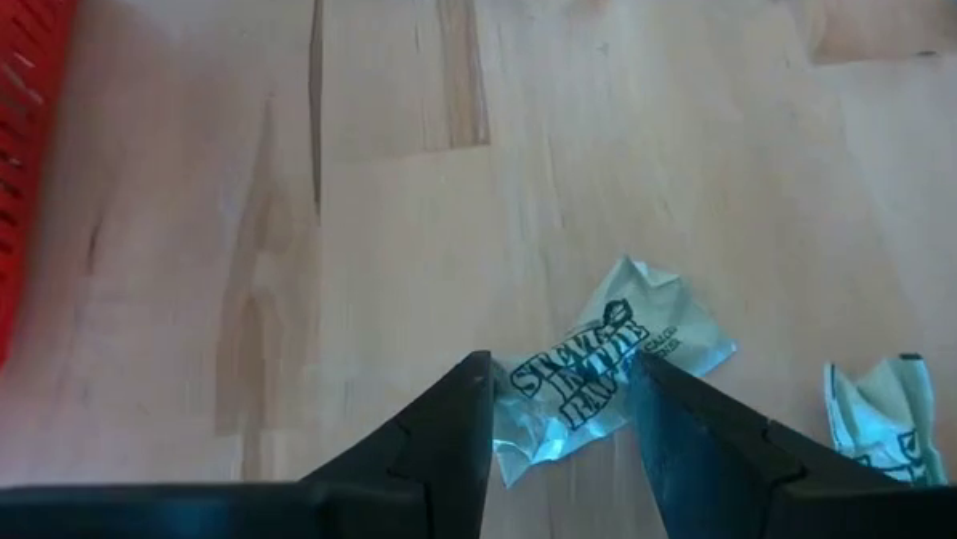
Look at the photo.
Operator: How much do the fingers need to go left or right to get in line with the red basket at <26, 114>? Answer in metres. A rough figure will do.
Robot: left 0.13 metres
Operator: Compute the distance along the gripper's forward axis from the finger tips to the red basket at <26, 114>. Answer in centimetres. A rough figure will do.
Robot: roughly 4 centimetres
